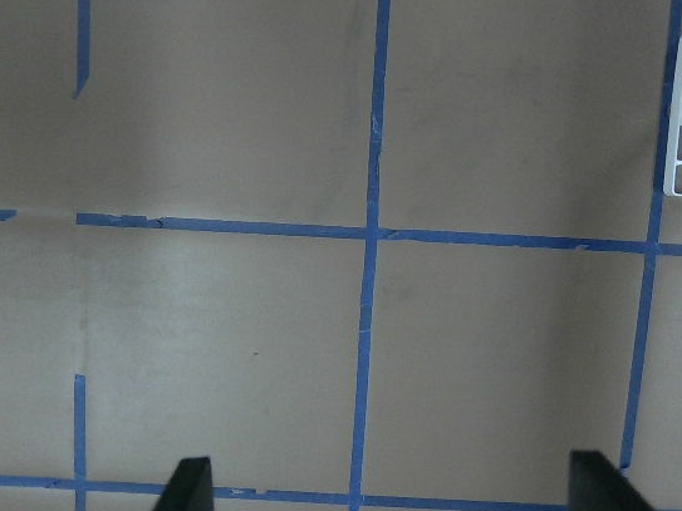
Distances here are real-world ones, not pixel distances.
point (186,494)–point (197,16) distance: 42.9 centimetres
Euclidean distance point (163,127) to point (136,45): 6.8 centimetres
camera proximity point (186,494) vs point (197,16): point (186,494)
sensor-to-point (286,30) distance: 47.0 centimetres
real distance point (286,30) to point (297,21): 1.1 centimetres
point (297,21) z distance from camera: 47.0 centimetres
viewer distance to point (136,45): 47.3 centimetres
